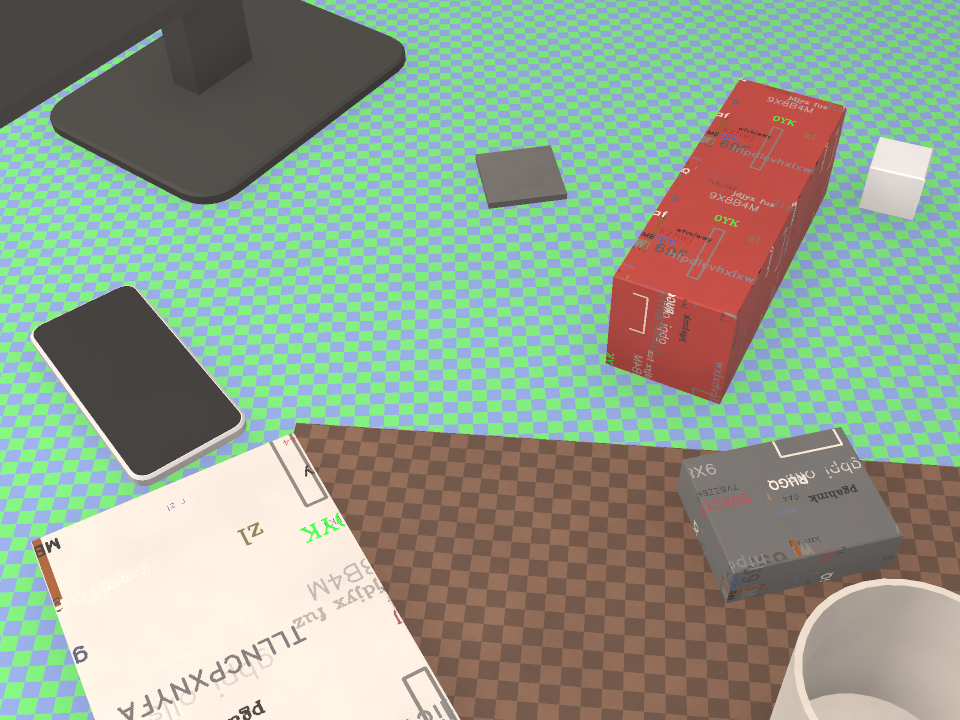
[request] Are the camera and the box near (723, 240) separated by more than 100 cm? Answer in JSON.
[reply] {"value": false}
[request] What distance separates the spot at pixel (787, 67) from the camera (centimeters)? No need to be exact. Answer in JSON.
[reply] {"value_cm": 89}
[request] Check: the cube near (896, 178) nearer than 40 cm to camera? Answer in JSON.
[reply] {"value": false}
[request] what depth is the tile near (520, 177) at
Measure in centimeters. No need to be exact. Answer in JSON.
[reply] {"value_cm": 80}
[request] Can you tell how far the spot at pixel (857, 120) is from the camera (centimeters)? No need to be exact. Answer in JSON.
[reply] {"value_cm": 85}
